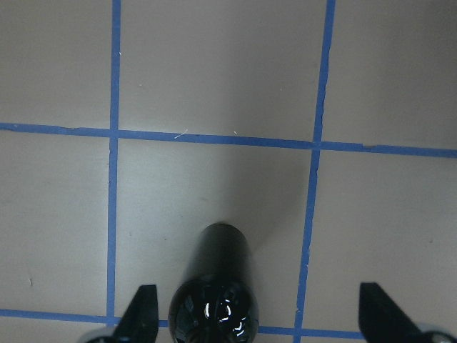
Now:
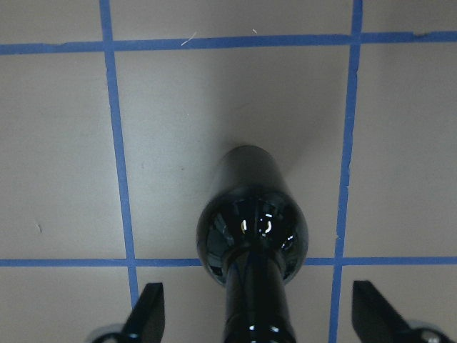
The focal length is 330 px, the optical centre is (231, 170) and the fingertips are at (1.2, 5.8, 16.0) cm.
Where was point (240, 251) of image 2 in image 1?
[202, 333]
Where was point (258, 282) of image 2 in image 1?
out of view
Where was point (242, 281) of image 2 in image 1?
out of view
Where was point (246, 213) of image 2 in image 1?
[210, 298]
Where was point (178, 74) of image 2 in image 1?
[169, 161]
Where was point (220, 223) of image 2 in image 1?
[189, 303]
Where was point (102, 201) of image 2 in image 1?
[91, 262]
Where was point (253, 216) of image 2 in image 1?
[215, 302]
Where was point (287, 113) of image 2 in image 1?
[258, 199]
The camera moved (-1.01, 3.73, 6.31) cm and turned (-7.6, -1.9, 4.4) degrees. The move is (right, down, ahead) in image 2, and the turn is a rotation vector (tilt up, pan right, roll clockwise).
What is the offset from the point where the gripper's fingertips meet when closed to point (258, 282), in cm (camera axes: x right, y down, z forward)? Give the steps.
Match in image 1: out of view, so can't triangulate
Depth by eye ≈ 14.9 cm
Right of the camera = (x - centre x) × depth / focal length = (258 - 231) × 14.9 / 330 = 1.2 cm
Down from the camera = (y - centre y) × depth / focal length = (282 - 170) × 14.9 / 330 = 5.1 cm
From the fingertips = (right, down, depth) - fingertips = (1.2, 5.1, 14.9) - (1.2, 5.8, 16.0) = (0.0, -0.7, -1.1) cm
Between the fingers? yes
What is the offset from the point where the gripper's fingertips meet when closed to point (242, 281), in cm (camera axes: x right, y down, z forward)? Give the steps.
Match in image 1: out of view, so can't triangulate
Depth by eye ≈ 15.4 cm
Right of the camera = (x - centre x) × depth / focal length = (242 - 231) × 15.4 / 330 = 0.5 cm
Down from the camera = (y - centre y) × depth / focal length = (281 - 170) × 15.4 / 330 = 5.2 cm
From the fingertips = (right, down, depth) - fingertips = (0.5, 5.2, 15.4) - (1.2, 5.8, 16.0) = (-0.7, -0.6, -0.6) cm
Between the fingers? yes
